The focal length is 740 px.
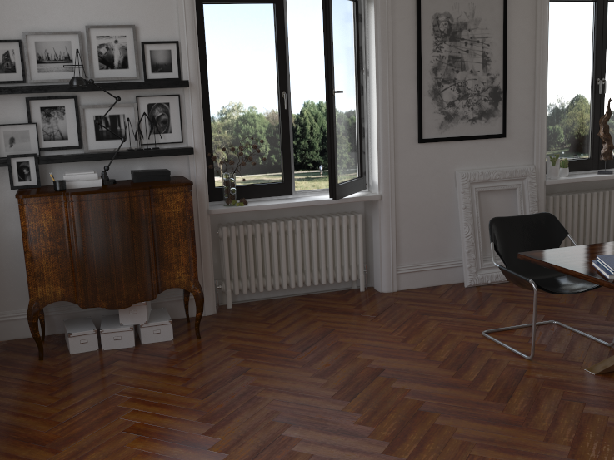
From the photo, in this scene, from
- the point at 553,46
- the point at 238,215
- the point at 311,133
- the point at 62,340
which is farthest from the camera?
the point at 311,133

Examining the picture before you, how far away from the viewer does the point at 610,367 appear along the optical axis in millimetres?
4616

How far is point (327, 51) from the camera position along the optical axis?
5944 millimetres

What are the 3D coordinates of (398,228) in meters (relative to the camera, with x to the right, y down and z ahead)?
(0.83, -0.01, 6.70)

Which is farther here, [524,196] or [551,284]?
[524,196]

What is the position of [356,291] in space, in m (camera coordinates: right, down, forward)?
(0.45, 0.57, 6.82)

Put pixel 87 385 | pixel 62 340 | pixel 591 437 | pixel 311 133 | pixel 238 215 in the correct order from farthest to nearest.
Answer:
pixel 311 133 > pixel 238 215 > pixel 62 340 > pixel 87 385 > pixel 591 437

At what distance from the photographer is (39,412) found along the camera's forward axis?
14.4ft

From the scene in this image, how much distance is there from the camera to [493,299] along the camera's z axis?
6.36m

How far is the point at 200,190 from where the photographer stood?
6062 mm

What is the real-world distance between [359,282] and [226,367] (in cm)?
235

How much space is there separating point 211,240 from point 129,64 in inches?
61.3

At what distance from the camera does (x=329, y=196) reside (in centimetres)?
615

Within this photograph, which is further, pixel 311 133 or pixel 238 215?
pixel 311 133

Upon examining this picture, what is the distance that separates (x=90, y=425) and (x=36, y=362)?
1.31 metres

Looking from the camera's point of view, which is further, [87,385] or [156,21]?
[156,21]

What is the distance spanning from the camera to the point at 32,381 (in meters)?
4.88

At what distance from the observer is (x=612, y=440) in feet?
12.3

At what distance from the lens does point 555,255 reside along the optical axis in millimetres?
4568

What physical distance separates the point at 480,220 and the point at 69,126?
3745mm

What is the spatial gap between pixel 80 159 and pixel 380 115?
2.55 meters

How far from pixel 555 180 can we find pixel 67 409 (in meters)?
4.92

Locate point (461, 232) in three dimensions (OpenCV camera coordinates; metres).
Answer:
(1.42, 0.02, 6.78)
